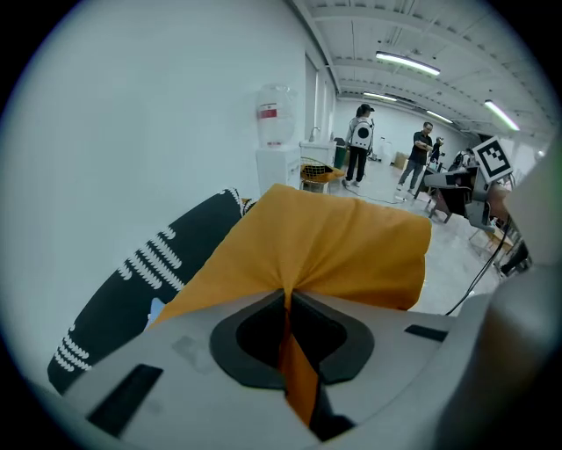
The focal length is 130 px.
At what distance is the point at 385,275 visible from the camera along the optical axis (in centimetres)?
12.2

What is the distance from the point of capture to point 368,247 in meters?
0.14

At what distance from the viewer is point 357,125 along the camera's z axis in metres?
1.67

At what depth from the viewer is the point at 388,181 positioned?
9.214 feet

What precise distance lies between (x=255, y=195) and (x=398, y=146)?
6202 mm

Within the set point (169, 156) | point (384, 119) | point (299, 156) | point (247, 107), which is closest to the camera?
point (169, 156)

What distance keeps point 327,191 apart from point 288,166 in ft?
4.79

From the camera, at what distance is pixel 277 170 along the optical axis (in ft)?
3.24

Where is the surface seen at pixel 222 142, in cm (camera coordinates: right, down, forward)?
(-36.6, -48.5, 66.9)

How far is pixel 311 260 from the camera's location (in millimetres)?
137

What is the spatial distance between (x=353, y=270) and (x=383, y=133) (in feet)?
21.14

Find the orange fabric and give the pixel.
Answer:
[325,242]

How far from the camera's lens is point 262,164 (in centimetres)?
101.2

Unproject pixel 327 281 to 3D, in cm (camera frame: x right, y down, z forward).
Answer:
(4.4, 5.9, 12.8)

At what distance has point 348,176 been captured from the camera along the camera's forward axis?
93.01 inches

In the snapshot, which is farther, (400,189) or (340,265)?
(400,189)

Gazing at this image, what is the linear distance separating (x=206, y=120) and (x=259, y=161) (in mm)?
519

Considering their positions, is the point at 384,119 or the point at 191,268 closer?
the point at 191,268
